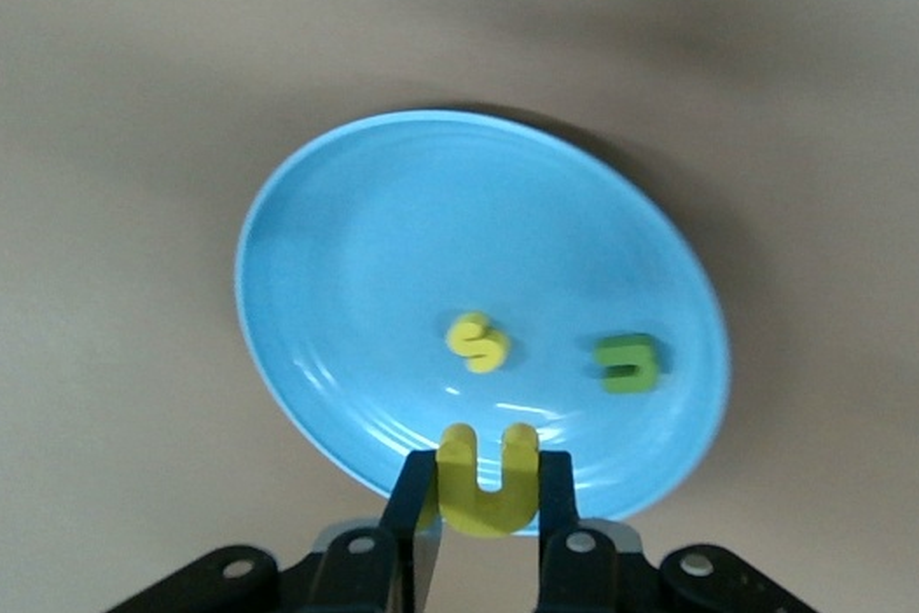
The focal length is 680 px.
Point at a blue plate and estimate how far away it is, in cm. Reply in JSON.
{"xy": [409, 220], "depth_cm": 26.5}
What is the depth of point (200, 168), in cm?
28.1
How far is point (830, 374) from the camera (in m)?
0.26
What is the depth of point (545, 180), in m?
0.24
